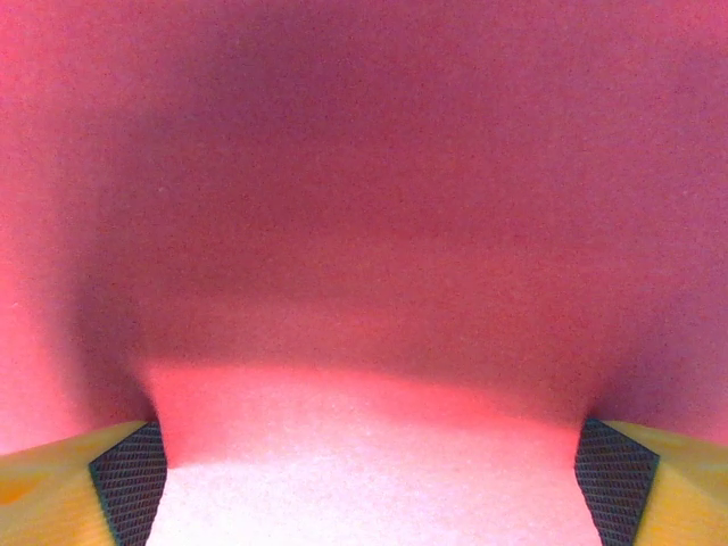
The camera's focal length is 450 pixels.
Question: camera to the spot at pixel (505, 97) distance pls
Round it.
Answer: Roughly 7 centimetres.

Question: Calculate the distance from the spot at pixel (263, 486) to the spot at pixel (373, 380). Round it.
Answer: Roughly 4 centimetres.

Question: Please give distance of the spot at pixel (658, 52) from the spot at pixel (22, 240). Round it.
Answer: Roughly 11 centimetres.

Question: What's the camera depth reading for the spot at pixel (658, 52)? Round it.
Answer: Roughly 7 centimetres.

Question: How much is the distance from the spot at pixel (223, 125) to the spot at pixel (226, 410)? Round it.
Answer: Roughly 5 centimetres.

